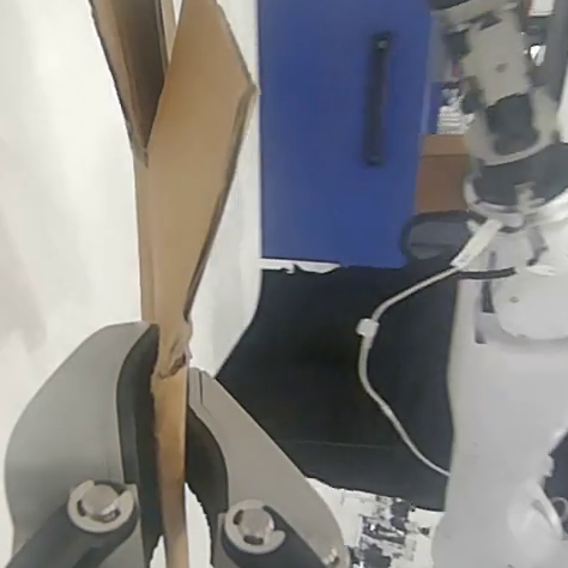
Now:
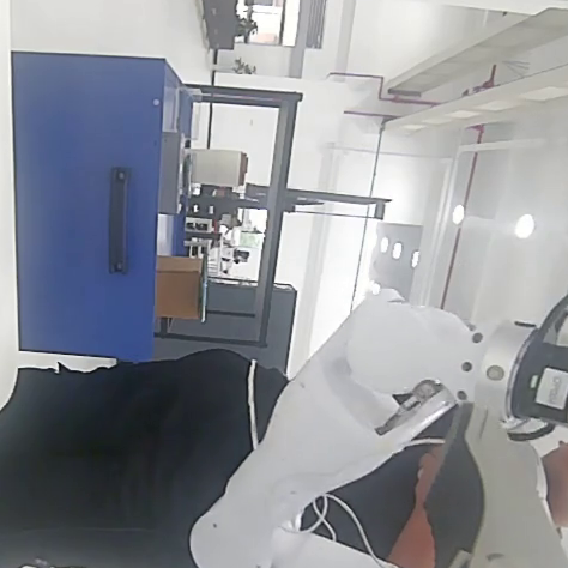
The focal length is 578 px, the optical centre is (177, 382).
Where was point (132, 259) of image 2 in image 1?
[391, 147]
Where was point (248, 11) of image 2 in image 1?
out of view
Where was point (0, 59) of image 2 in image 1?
out of view
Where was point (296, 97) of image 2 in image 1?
out of view
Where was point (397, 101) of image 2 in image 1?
out of view
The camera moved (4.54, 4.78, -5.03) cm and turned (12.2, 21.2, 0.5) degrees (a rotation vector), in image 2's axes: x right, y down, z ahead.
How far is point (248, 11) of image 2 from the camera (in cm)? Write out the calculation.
Same point in image 1: out of view, so can't triangulate
Depth ≈ 649.5 cm
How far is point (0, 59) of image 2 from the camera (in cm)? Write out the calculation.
Same point in image 1: out of view, so can't triangulate
Depth ≈ 56.6 cm
